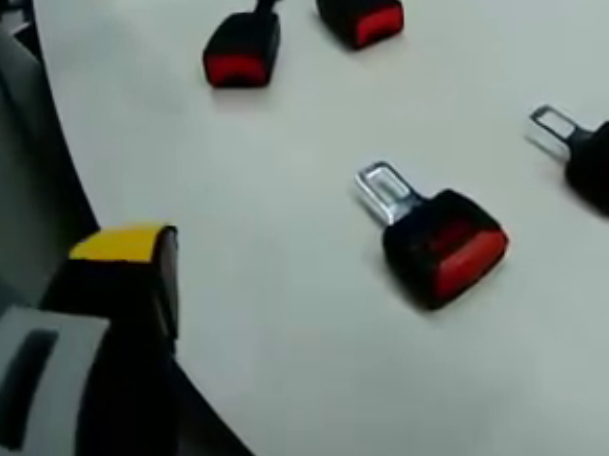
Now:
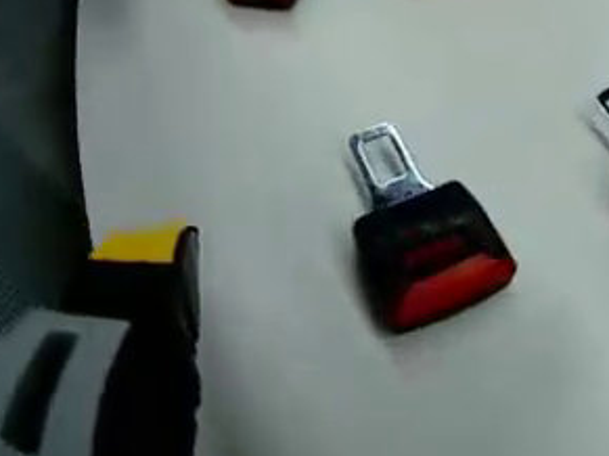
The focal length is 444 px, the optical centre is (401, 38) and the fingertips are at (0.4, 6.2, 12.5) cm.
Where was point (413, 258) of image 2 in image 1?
[436, 245]
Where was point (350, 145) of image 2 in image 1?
[357, 179]
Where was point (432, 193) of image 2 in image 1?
[433, 200]
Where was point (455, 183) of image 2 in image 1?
[447, 190]
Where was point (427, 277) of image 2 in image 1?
[449, 256]
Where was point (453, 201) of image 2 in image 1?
[451, 202]
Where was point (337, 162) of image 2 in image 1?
[347, 196]
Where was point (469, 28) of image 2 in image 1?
[419, 83]
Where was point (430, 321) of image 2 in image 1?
[459, 291]
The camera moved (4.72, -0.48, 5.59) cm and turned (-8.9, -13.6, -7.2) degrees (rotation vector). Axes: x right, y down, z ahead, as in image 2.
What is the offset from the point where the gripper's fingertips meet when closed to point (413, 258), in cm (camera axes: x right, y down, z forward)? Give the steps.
Match in image 1: (436, 245)
Lens distortion: large, but it mostly cancels out here
With the camera's turn undone = (436, 245) rotated by (8.9, 13.6, 7.2) degrees = (519, 182)
Disparity in x = 519 − 413 = 106 px
Pixels from centre = 519 − 401 = 118 px
Depth = (focal length × move right − pixels from centre × move ahead) / disparity = (444 × 4.72 − 118 × 5.59) / 106 = (2095.68 − 659.62) / 106 = 1436.06 / 106 = 13.5 cm
Right of the camera ≈ 0.4 cm
Down from the camera ≈ 7.3 cm
From the fingertips = (right, down, depth) − fingertips = (0.4, 7.3, 13.5) − (0.4, 6.2, 12.5) = (0.0, 1.1, 1.0) cm
Would the fingertips close on that exact spot? maybe
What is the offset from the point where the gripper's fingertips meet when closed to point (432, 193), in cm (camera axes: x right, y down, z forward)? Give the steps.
Match in image 1: (433, 200)
Lens distortion: small
With the camera's turn undone = (433, 200) rotated by (8.9, 13.6, 7.2) degrees = (522, 140)
Disparity in x = 522 − 432 = 90 px
Pixels from centre = 522 − 401 = 121 px
Depth = (focal length × move right − pixels from centre × move ahead) / disparity = (444 × 4.72 − 121 × 5.59) / 90 = (2095.68 − 676.39) / 90 = 1419.29 / 90 = 15.8 cm
Right of the camera ≈ 1.2 cm
Down from the camera ≈ 5.8 cm
From the fingertips = (right, down, depth) − fingertips = (1.2, 5.8, 15.8) − (0.4, 6.2, 12.5) = (0.8, -0.4, 3.3) cm
Would the fingertips close on that exact spot? no
